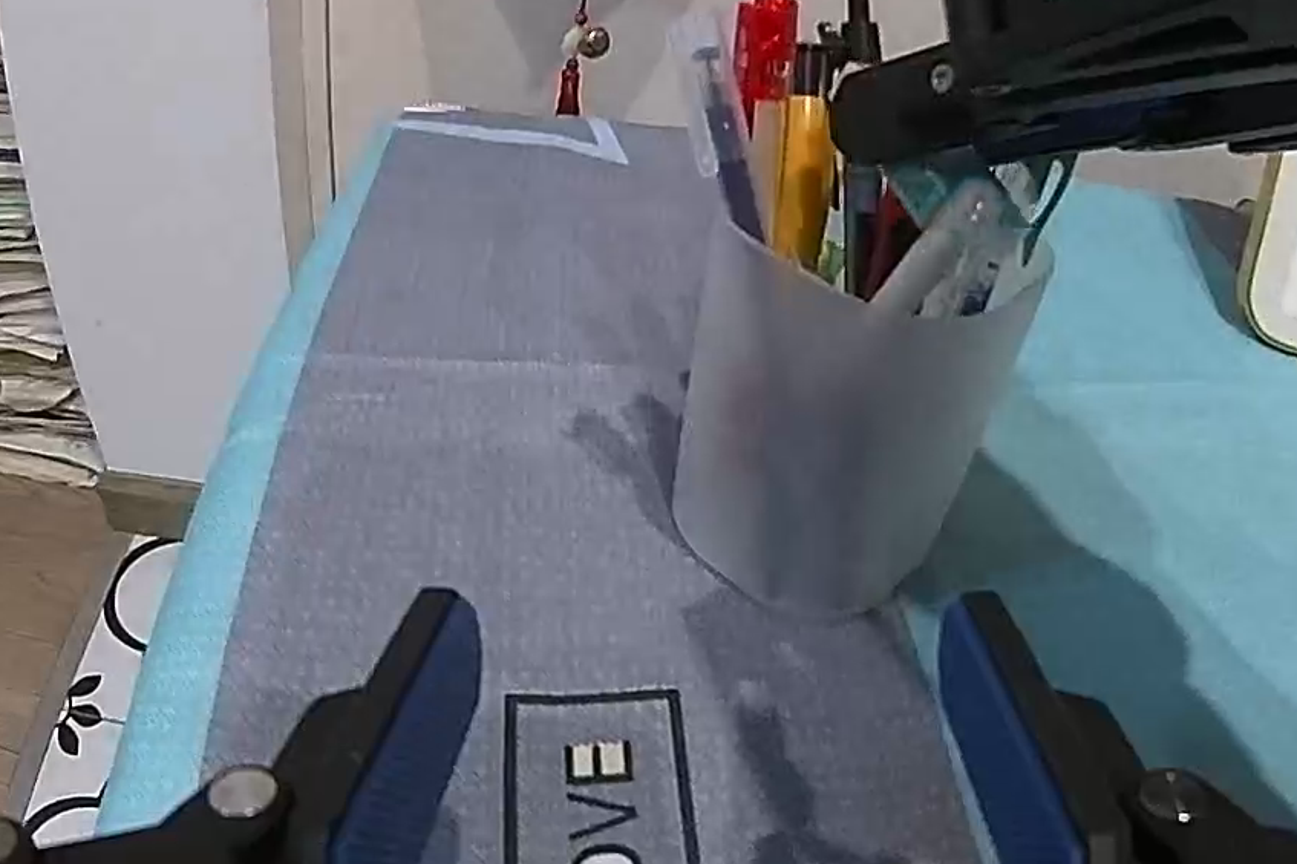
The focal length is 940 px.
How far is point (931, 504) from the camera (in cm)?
22.2
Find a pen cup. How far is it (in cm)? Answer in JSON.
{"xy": [832, 425], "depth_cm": 19.4}
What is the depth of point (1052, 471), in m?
0.291
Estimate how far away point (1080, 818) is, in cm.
7.5
